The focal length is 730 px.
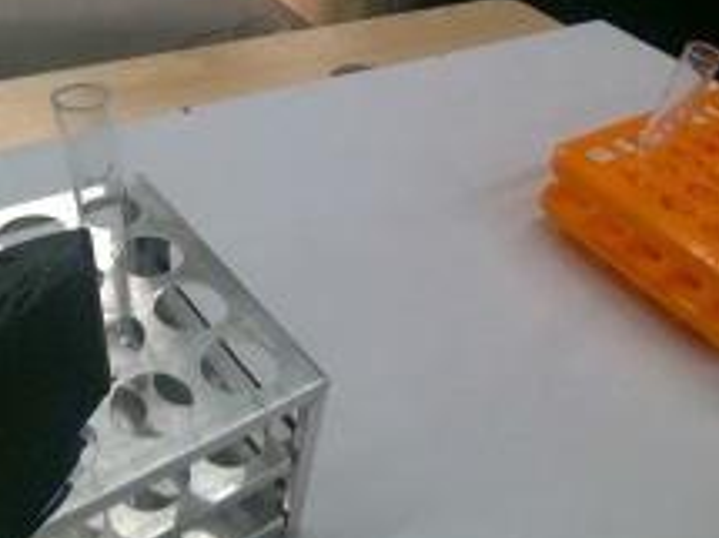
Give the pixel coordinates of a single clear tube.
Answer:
[91, 155]

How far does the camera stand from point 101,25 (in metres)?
1.91

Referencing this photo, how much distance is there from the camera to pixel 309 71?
0.51 metres

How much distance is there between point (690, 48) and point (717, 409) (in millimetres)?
149

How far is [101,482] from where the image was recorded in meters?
0.15

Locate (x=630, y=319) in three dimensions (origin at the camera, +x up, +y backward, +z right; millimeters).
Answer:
(-23, -332, 125)

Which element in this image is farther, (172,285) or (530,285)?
(530,285)

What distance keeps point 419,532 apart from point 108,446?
0.12 m

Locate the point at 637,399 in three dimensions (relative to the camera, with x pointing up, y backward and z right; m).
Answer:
(-0.053, -0.295, 0.114)

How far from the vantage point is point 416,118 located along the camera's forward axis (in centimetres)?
43.8

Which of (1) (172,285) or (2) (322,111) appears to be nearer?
(1) (172,285)

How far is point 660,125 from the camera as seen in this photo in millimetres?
307

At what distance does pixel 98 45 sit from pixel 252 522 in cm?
184.4

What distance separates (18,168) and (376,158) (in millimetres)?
179

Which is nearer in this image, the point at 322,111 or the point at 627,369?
the point at 627,369

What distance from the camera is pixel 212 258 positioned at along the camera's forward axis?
211 mm

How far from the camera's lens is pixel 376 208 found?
0.36m

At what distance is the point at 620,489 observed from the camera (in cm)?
26.1
